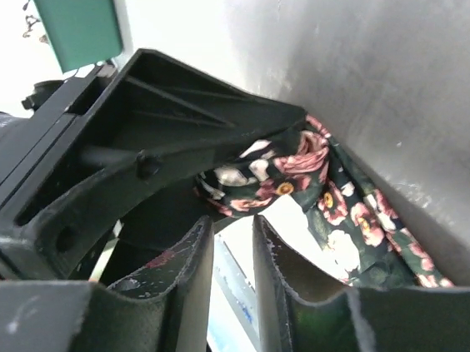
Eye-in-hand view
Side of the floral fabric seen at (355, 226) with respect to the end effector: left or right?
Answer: Right.
